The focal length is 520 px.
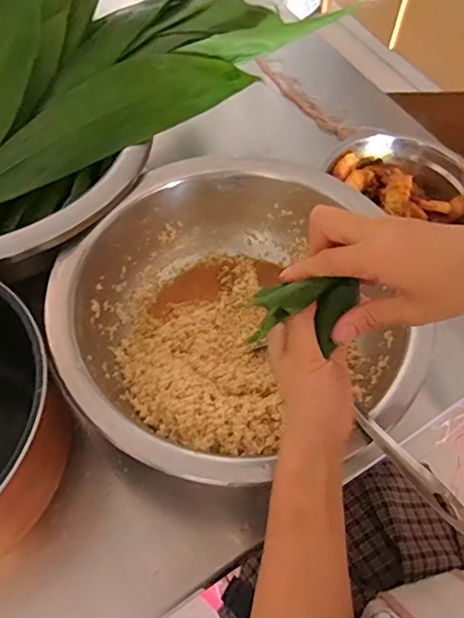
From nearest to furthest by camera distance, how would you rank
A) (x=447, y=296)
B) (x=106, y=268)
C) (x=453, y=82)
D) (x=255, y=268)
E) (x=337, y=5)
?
1. (x=447, y=296)
2. (x=106, y=268)
3. (x=255, y=268)
4. (x=453, y=82)
5. (x=337, y=5)

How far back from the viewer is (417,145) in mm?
613

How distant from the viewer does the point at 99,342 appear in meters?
0.474

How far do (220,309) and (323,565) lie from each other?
0.273m

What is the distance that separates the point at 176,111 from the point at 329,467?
38.1 centimetres

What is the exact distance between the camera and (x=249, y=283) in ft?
1.812

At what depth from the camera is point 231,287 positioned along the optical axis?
0.549 m

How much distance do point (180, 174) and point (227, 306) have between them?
5.58 inches

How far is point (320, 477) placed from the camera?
1.081ft

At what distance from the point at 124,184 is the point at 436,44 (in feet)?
5.108

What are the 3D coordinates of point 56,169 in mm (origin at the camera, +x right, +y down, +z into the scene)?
(-171, -136, 518)

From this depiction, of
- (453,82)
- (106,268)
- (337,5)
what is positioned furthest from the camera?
(337,5)

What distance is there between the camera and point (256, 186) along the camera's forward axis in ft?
1.788

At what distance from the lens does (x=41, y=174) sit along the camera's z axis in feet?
1.696

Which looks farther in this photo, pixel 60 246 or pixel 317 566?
pixel 60 246

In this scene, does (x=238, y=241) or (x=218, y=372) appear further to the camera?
(x=238, y=241)

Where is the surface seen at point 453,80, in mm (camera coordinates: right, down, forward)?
(731, -756, 1682)

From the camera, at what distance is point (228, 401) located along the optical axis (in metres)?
0.419

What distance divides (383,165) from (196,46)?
25.7 cm

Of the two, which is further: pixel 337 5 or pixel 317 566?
pixel 337 5

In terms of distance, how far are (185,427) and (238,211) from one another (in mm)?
254

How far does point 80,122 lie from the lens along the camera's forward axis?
51.6 centimetres

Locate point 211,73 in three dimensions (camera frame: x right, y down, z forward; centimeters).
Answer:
(-2.1, -25.0, 55.2)
